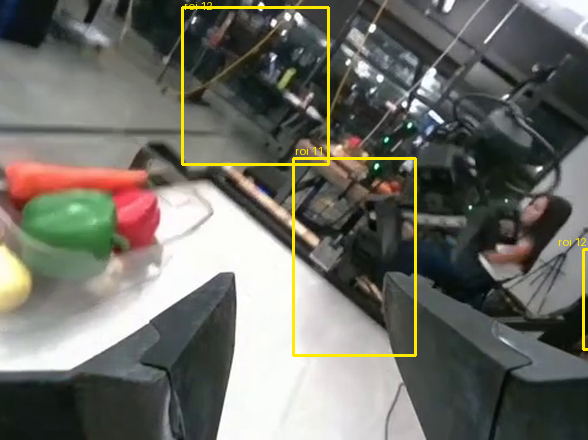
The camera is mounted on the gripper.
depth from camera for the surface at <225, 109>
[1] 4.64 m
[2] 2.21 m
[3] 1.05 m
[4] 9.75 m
1
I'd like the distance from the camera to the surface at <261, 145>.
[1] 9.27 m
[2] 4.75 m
2
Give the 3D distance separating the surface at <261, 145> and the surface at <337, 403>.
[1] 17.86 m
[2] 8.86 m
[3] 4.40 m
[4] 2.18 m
3
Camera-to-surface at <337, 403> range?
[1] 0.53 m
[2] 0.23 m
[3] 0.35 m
1
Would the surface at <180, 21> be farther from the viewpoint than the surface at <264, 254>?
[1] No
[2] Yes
2
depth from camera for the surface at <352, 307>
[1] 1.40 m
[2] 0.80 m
2
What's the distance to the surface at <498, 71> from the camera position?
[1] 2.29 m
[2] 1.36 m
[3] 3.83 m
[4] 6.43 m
3
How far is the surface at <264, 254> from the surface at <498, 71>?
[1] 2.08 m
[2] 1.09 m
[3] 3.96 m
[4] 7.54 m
3
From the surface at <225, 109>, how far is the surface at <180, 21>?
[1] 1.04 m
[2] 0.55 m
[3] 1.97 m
1
